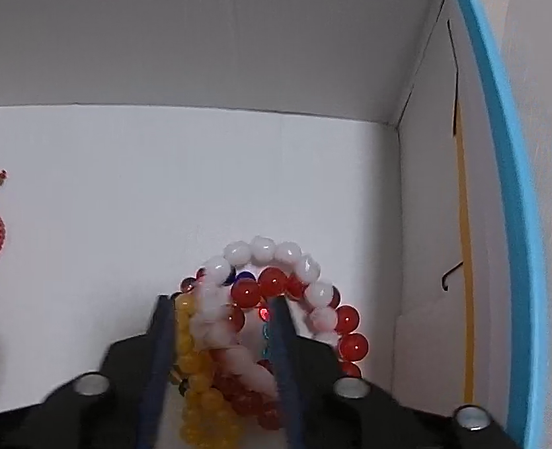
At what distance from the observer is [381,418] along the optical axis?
7.1cm

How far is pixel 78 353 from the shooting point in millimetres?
185

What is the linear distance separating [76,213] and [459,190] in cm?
19.6

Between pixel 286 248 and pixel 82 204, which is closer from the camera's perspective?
pixel 286 248

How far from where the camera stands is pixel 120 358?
0.09m

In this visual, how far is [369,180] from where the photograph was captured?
0.22 m

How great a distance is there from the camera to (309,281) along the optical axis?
0.18m

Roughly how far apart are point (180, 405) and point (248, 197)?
112 millimetres

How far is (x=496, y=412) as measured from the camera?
0.08 metres

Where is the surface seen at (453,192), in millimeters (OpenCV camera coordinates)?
(65, -11, 138)

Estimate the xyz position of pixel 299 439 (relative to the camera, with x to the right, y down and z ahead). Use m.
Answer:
(0.005, 0.042, 0.072)

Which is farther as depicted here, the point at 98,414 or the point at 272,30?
the point at 272,30

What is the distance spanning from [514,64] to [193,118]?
0.25 metres

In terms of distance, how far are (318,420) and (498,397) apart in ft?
0.16

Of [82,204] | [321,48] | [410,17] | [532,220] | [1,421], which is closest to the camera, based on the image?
[1,421]

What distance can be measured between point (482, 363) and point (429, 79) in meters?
0.13

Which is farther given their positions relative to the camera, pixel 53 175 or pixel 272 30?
pixel 53 175

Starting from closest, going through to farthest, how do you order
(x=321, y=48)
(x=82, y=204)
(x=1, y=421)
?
(x=1, y=421), (x=321, y=48), (x=82, y=204)

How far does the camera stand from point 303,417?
75 mm

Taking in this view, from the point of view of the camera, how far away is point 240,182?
220 mm

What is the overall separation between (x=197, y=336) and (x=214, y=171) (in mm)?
95

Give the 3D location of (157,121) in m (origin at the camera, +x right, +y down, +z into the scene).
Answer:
(-0.071, -0.063, 0.235)

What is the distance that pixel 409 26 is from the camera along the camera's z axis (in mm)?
164
